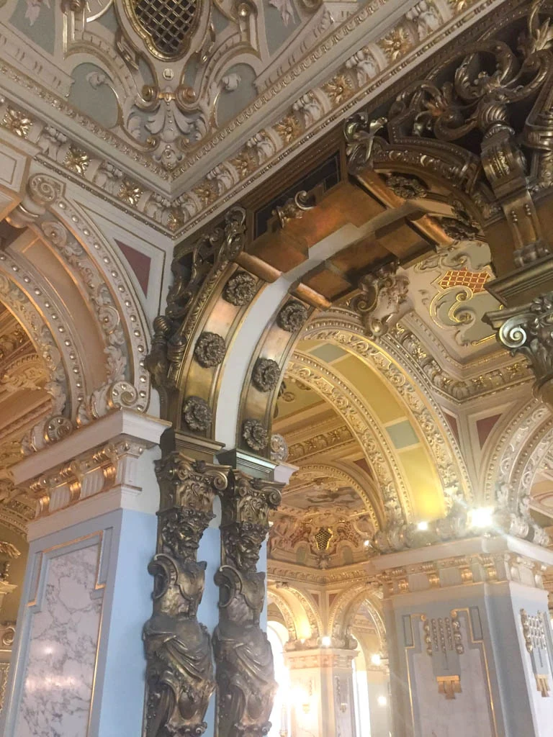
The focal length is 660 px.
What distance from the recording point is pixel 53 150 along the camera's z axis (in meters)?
4.07

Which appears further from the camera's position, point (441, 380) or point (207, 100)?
point (441, 380)

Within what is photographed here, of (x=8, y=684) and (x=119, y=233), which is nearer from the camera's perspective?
(x=8, y=684)

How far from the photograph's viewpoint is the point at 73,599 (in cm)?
360

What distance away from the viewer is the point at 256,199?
416 centimetres

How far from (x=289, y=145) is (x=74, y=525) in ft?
8.51

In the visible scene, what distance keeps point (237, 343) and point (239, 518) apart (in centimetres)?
113

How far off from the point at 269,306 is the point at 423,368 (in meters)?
2.98

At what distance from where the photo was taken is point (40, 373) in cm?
701

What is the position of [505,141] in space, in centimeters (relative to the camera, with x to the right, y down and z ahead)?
(92, -92, 268)

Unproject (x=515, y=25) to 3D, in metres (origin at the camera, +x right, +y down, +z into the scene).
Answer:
(1.10, -1.57, 3.04)

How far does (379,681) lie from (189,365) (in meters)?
17.9

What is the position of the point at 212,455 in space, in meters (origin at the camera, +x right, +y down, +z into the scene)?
(-0.38, 0.52, 3.97)

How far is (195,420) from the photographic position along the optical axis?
155 inches

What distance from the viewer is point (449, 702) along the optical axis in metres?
5.93

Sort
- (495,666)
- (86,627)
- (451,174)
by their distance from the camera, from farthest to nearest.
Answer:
(495,666) > (86,627) > (451,174)

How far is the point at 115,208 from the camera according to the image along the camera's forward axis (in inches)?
174

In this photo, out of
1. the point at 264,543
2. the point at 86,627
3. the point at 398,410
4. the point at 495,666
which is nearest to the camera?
the point at 86,627

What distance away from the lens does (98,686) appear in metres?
3.19

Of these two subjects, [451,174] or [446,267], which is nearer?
[451,174]

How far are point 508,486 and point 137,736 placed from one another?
15.6 feet

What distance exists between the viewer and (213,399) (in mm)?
4133

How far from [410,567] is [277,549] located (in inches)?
270
